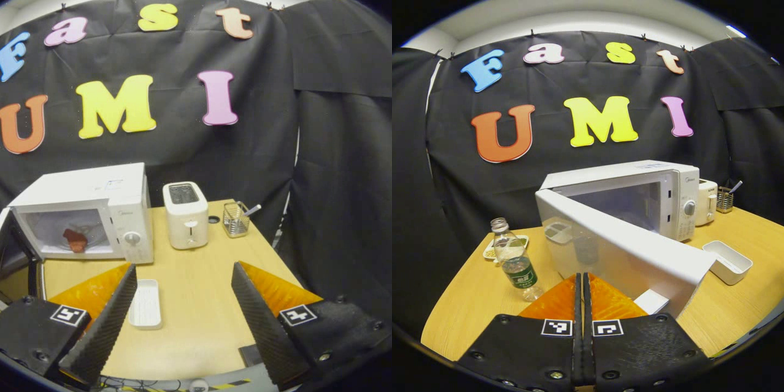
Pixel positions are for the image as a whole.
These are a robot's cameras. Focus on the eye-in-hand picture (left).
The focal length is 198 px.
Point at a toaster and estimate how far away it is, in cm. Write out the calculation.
Position in the image: (185, 214)
Opposite edges: (167, 217), (208, 212)
Size in the image = √((208 - 167)² + (217 - 212)²) = 41 px
True size ≈ 12.1 cm
Distance = focal length × true size / size in the image = 198 × 12.1 / 41 = 58.4 cm
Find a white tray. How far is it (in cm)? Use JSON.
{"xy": [145, 303], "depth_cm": 40.1}
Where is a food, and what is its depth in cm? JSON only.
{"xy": [75, 239], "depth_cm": 56.7}
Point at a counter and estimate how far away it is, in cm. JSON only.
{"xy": [200, 333], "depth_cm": 32.6}
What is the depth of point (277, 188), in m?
1.024
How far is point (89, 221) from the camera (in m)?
0.676
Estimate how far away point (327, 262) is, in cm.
76.5
